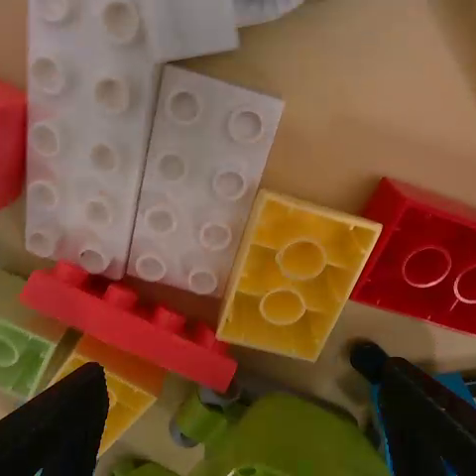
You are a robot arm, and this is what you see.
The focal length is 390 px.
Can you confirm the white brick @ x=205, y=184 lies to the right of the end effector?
no
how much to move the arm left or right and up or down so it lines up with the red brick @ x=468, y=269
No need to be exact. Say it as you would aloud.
six centimetres to the right / two centimetres up
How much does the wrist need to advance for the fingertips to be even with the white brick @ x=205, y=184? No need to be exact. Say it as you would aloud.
three centimetres
